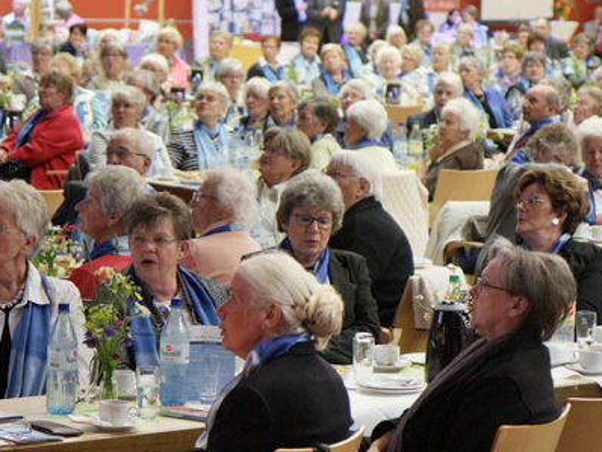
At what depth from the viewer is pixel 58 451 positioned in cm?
331

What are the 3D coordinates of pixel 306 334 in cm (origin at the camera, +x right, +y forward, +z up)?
(1, 315, -24)

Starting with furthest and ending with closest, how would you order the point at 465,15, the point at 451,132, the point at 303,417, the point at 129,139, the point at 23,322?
the point at 465,15, the point at 451,132, the point at 129,139, the point at 23,322, the point at 303,417

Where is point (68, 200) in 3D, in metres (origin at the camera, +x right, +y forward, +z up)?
(-1.13, 6.82, 0.12)

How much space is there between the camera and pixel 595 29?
74.2ft

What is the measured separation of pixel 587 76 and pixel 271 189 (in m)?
8.49

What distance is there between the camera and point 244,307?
3.19 m

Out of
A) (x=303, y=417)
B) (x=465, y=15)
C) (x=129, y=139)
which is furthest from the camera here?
(x=465, y=15)

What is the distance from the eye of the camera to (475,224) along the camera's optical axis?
22.9 feet

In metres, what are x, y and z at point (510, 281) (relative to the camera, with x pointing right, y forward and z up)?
(0.51, 3.46, -0.14)

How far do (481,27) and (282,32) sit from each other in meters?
3.56

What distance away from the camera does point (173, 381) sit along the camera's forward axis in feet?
12.3

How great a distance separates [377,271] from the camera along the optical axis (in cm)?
555

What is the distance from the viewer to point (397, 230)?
5.60m

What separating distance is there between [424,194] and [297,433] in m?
4.56

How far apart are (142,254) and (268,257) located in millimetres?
1047

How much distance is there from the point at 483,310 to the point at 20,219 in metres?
1.38

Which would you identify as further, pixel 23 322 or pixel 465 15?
pixel 465 15

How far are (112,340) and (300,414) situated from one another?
796 mm

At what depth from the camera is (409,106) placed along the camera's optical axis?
461 inches

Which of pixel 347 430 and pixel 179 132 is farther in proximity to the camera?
pixel 179 132

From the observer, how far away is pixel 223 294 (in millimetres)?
4438
